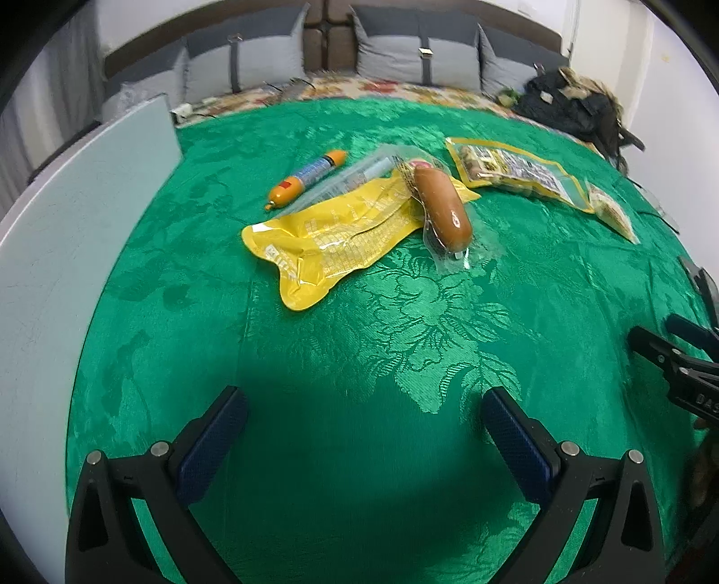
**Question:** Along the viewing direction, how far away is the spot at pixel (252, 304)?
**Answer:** From the viewpoint of this photo, the spot at pixel (252, 304) is 5.4 inches away.

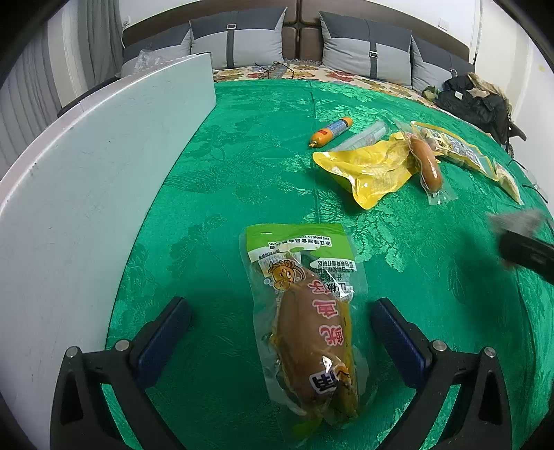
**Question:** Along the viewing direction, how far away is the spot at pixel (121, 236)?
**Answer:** From the viewpoint of this photo, the spot at pixel (121, 236) is 4.6 inches away.

